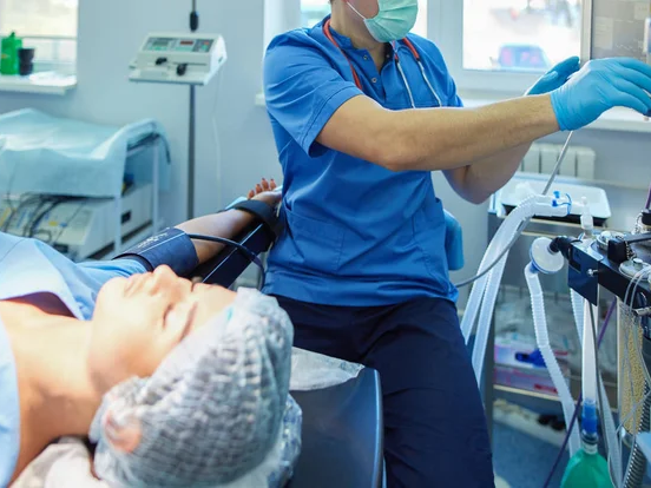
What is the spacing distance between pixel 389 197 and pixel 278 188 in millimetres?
516

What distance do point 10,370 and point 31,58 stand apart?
108 inches

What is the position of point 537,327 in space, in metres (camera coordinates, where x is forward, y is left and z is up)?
(1.66, -0.52, -0.20)

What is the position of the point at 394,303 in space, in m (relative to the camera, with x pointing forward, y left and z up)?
(1.56, -0.16, -0.14)

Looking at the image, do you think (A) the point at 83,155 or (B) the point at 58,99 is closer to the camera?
(A) the point at 83,155

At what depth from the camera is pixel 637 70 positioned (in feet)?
3.76

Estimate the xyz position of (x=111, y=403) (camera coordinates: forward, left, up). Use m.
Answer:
(0.77, 0.24, -0.18)

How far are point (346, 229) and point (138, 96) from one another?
1866 mm

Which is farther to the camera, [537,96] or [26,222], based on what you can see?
[26,222]

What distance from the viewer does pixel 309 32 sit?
5.33ft

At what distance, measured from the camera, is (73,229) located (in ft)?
8.36

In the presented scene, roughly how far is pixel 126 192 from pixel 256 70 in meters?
0.75

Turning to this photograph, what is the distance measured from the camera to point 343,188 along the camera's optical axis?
1.57 meters

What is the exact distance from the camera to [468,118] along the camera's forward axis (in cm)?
124

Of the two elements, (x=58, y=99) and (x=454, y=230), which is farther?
(x=58, y=99)

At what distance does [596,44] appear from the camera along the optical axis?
1.29 meters

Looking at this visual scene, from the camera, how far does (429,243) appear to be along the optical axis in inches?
63.6

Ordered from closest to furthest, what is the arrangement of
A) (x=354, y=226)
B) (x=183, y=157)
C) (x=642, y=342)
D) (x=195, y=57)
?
(x=642, y=342) → (x=354, y=226) → (x=195, y=57) → (x=183, y=157)

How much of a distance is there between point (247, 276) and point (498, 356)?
1.24 m

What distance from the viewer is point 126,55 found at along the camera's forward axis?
3.06 m

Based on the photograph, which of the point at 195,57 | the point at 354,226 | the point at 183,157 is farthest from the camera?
the point at 183,157

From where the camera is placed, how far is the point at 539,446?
226 centimetres

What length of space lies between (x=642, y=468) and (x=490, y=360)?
2.95 feet
